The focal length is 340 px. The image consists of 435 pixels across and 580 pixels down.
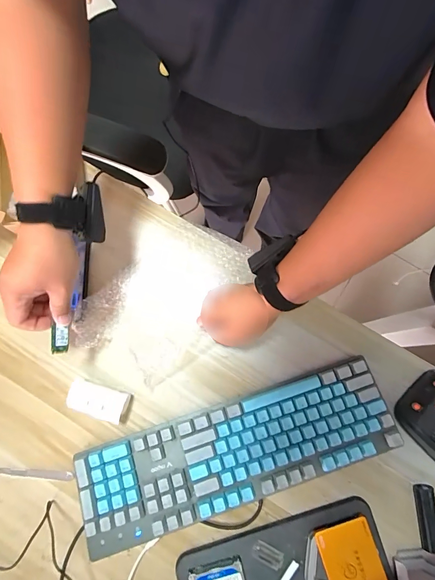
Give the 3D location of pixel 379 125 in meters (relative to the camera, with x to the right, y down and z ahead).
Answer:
(0.188, -0.190, 0.392)

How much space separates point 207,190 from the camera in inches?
30.74

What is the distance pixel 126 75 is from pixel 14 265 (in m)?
0.361

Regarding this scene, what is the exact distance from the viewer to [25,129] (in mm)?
336

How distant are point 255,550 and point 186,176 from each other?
2.367 ft

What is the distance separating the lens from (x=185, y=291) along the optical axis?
522 millimetres

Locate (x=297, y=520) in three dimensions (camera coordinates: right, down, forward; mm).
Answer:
(108, 311, 459)

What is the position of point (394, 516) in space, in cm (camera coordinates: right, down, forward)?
(24.1, 30.8, 46.3)

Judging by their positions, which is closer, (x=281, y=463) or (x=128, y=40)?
(x=281, y=463)

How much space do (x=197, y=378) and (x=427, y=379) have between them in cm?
32.8

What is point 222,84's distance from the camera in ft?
1.164

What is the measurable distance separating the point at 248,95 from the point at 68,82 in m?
0.182

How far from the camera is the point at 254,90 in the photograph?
13.73 inches

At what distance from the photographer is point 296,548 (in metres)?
0.447

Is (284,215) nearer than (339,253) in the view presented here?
No

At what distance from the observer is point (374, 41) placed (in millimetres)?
238

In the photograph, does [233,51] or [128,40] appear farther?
[128,40]

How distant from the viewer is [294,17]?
0.248 meters

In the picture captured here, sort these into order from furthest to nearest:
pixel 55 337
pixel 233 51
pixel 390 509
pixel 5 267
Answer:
pixel 390 509, pixel 55 337, pixel 5 267, pixel 233 51

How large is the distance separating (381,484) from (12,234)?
66.9 cm

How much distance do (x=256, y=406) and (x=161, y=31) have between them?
17.79 inches

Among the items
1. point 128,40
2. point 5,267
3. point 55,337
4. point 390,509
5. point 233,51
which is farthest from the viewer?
point 128,40

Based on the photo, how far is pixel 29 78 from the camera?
0.318 meters
